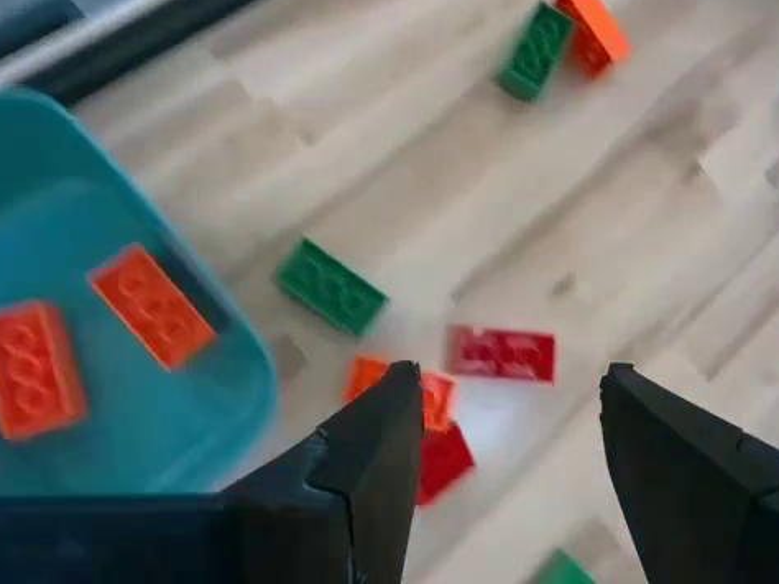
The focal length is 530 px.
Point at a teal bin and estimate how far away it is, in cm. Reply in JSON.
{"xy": [82, 206], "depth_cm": 30.6}
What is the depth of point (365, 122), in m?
0.357
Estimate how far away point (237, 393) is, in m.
0.314
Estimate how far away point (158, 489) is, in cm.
29.7
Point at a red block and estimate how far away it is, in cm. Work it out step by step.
Location: (500, 352)
Edge pixels: (499, 377), (504, 329)
Apparent size = sqrt((504 - 499)**2 + (377 - 329)**2) = 48 px
Real size ~ 3.0 cm
Distance = focal length * real size / apparent size = 530 * 3.0 / 48 = 33.1 cm
